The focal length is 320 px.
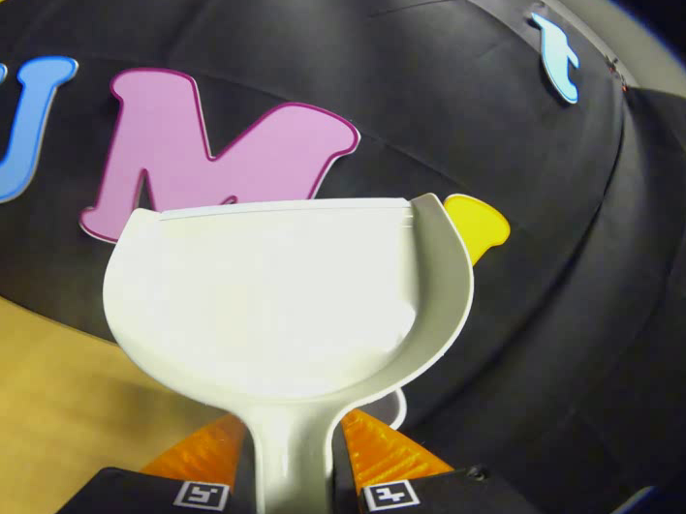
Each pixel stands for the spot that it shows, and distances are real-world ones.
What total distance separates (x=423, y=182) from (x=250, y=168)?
0.26m

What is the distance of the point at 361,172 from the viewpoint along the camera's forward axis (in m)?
0.43

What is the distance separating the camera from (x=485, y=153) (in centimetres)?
45.2

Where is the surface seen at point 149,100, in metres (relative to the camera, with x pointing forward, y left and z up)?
(0.308, 0.249, 0.250)

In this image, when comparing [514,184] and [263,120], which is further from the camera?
[514,184]

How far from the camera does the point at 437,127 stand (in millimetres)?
419

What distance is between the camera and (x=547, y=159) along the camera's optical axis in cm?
48.1

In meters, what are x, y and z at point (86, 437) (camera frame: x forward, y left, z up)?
(0.275, 0.387, -0.324)

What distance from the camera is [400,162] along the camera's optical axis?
43.3cm

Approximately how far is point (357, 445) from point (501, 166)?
529mm

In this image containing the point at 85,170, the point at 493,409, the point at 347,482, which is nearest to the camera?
the point at 347,482

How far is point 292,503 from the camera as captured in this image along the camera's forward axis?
69 millimetres

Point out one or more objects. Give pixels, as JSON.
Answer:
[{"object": "white dustpan", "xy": [274, 300]}, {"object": "tabletop", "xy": [3, 387]}]

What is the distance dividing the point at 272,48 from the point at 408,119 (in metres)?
0.22

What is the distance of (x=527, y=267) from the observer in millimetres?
580

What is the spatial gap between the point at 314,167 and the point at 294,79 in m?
0.15

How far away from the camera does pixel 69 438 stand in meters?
0.25
